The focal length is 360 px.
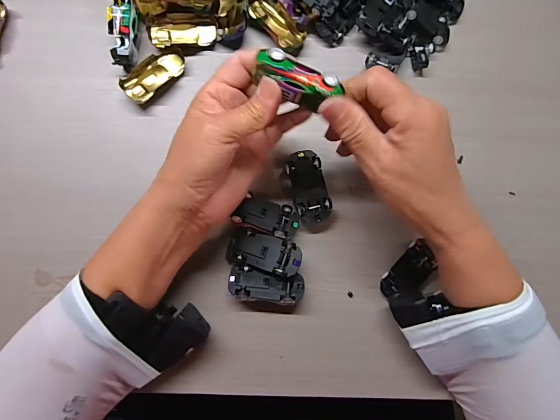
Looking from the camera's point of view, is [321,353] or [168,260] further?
[321,353]

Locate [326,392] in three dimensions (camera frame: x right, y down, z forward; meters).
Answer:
(0.042, 0.164, 0.327)

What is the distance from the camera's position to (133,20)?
0.332 meters

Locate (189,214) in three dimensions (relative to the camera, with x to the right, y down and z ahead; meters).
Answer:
(-0.065, 0.003, 0.257)

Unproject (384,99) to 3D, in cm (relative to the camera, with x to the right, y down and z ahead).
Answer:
(6.9, -7.3, 24.0)

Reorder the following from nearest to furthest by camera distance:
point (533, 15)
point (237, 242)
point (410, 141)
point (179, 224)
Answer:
1. point (410, 141)
2. point (179, 224)
3. point (237, 242)
4. point (533, 15)

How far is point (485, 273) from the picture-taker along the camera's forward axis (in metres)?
0.250

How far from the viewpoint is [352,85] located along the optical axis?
0.251m

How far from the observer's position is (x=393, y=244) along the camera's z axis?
33.7cm

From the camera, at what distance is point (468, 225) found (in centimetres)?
24.7

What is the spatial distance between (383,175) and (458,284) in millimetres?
97

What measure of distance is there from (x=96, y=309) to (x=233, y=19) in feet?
0.959

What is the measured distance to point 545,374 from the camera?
0.869ft

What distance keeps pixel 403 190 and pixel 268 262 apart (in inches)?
5.13

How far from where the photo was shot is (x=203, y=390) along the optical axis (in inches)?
12.62

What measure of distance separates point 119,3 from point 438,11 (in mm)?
306

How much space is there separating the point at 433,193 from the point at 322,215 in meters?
0.108

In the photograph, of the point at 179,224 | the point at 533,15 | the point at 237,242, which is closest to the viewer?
the point at 179,224

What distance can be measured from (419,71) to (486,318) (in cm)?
23.9

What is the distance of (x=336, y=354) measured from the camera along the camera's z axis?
32.9 centimetres

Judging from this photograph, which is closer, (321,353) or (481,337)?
(481,337)

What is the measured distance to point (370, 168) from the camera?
0.808 ft

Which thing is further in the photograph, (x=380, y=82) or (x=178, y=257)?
(x=178, y=257)
